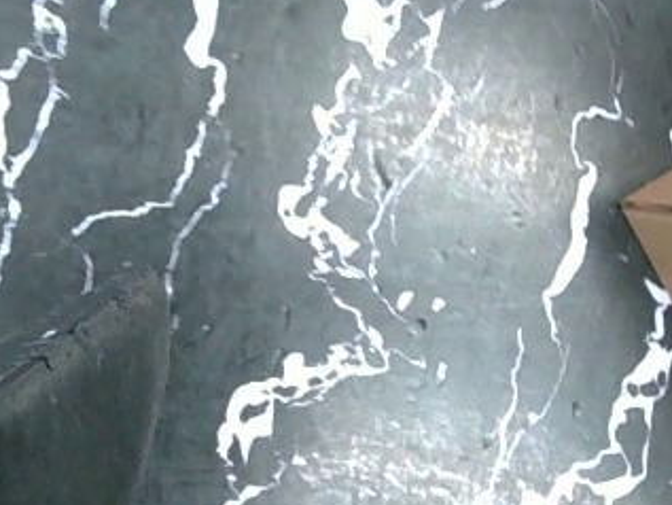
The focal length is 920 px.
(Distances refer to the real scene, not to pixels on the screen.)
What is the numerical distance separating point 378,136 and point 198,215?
0.066m

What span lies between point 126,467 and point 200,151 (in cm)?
18.5

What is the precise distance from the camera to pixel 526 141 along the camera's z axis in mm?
317

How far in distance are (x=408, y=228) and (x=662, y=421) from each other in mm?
117

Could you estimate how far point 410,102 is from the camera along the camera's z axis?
0.313 meters

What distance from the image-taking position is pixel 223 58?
308mm

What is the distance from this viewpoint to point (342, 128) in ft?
1.025

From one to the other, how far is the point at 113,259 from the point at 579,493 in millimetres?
182

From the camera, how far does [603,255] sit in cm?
32.2

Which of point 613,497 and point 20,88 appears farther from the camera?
point 613,497

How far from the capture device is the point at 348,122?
313 mm

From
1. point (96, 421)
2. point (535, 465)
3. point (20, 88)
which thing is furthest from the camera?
point (535, 465)

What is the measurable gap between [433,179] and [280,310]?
6.9 cm

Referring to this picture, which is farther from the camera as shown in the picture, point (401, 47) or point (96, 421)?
point (401, 47)

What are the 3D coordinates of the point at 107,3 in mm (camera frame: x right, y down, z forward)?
(-74, -82, 305)

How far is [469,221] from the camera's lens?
31.8cm

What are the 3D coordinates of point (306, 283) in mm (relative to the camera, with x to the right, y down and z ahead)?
(-9, 10, 316)

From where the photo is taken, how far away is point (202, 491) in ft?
1.048

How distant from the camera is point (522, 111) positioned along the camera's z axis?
12.43 inches

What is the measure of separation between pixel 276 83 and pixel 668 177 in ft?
0.458

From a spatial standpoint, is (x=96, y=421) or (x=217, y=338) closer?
(x=96, y=421)

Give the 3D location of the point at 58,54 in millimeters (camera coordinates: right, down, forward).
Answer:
(-90, -65, 305)

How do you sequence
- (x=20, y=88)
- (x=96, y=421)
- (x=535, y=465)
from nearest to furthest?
(x=96, y=421) → (x=20, y=88) → (x=535, y=465)
